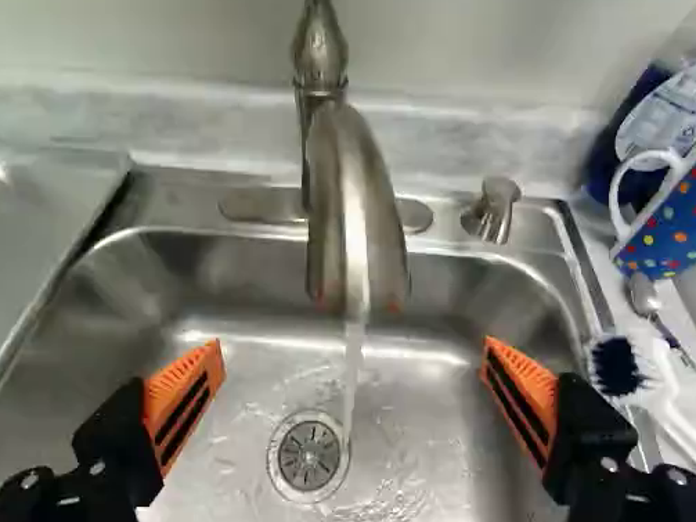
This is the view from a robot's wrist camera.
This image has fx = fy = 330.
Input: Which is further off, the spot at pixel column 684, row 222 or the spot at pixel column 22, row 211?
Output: the spot at pixel column 22, row 211
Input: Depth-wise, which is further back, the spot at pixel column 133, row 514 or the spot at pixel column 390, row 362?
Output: the spot at pixel column 390, row 362
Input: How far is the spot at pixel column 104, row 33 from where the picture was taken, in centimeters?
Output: 36.5cm
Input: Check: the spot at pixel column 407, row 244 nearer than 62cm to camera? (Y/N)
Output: Y
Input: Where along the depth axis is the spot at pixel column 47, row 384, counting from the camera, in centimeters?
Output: 31.5cm
